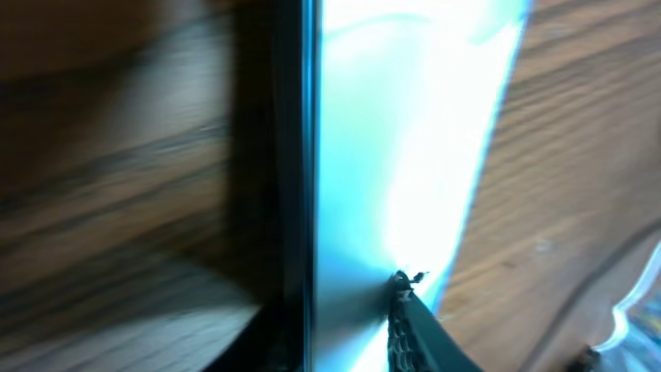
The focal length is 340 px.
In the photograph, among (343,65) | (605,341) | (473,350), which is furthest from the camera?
(605,341)

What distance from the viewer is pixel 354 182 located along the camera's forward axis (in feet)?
0.254

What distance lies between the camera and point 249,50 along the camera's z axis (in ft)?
0.203

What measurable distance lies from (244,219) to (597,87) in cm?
15.1

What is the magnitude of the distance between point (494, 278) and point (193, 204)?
16.3 cm

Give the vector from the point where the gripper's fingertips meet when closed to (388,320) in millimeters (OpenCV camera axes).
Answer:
(18, 6, 3)

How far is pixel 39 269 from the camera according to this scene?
61mm

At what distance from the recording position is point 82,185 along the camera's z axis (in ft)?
0.191

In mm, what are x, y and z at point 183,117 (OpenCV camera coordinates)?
(-27, -13, 62)

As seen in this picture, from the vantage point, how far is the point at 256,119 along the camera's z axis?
2.71 inches

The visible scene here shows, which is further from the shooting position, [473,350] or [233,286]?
[473,350]

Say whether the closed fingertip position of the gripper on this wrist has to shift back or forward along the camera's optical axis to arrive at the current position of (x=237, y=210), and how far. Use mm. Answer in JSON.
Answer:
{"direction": "back", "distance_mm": 19}

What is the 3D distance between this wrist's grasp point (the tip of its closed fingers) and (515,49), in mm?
94

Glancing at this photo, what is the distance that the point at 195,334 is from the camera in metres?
0.088

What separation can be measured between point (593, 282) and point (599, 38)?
0.907 feet

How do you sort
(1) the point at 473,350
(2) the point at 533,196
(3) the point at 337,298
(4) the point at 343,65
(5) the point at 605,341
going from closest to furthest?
1. (4) the point at 343,65
2. (3) the point at 337,298
3. (2) the point at 533,196
4. (1) the point at 473,350
5. (5) the point at 605,341

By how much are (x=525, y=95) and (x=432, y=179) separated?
0.051m

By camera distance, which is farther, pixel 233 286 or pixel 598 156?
pixel 598 156

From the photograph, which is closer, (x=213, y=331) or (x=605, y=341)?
(x=213, y=331)

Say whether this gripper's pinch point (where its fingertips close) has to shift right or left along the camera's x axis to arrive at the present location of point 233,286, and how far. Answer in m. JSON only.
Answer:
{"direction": "left", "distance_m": 0.024}

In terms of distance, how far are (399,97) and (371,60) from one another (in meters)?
0.012

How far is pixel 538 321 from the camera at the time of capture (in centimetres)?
27.2

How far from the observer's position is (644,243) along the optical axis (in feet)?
1.137

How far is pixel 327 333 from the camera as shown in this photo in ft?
0.292

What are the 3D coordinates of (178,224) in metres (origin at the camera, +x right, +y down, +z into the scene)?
(-0.032, 0.008, 0.071)

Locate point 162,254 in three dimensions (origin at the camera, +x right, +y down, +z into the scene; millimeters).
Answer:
(-37, 15, 72)

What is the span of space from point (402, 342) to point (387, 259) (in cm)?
2.3
